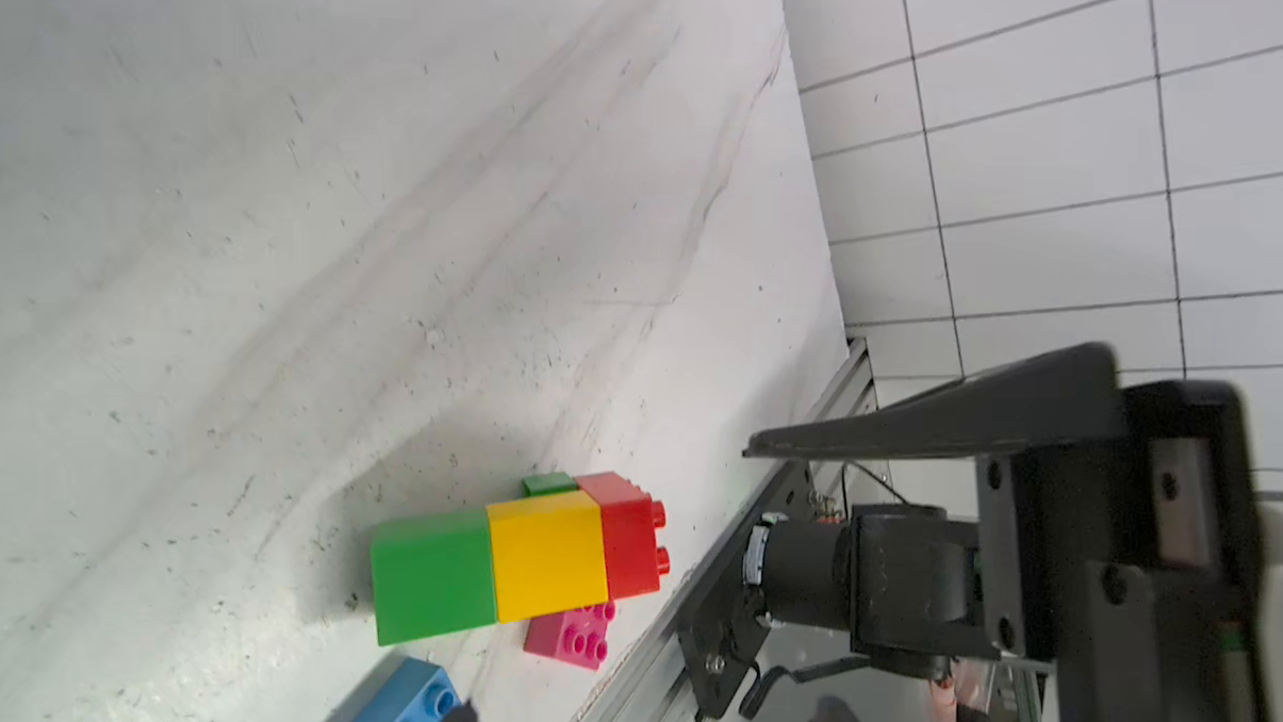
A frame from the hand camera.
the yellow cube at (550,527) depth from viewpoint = 246 millimeters.
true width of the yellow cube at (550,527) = 37 millimeters.
